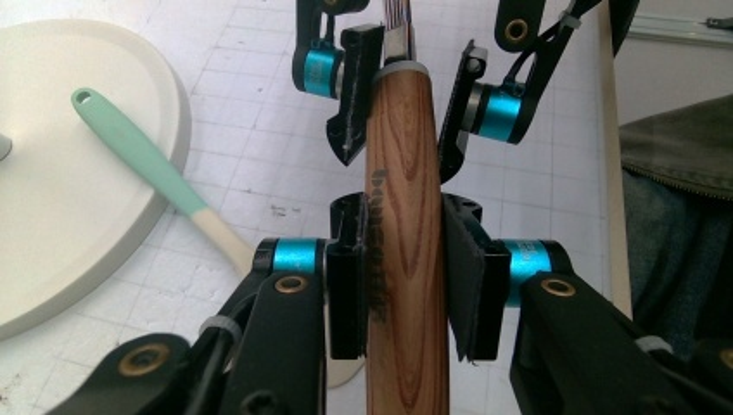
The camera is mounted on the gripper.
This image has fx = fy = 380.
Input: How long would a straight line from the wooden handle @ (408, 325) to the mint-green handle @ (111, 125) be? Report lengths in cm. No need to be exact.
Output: 20 cm
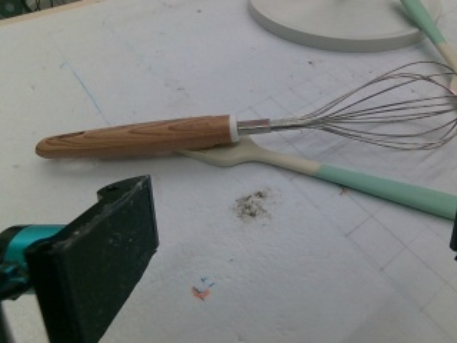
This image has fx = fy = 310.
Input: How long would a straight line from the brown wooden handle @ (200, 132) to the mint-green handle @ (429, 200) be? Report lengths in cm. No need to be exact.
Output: 14 cm
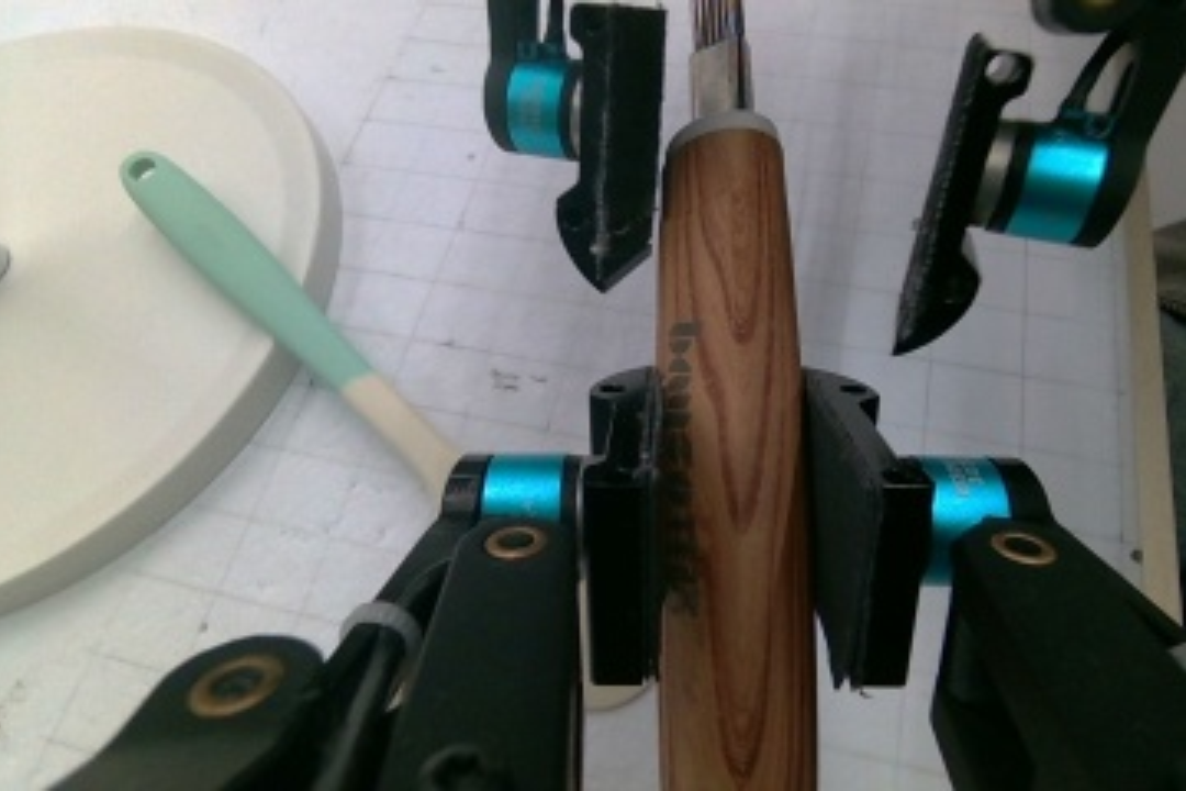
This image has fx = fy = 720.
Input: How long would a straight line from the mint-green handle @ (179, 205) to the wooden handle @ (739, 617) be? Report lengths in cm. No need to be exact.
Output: 20 cm
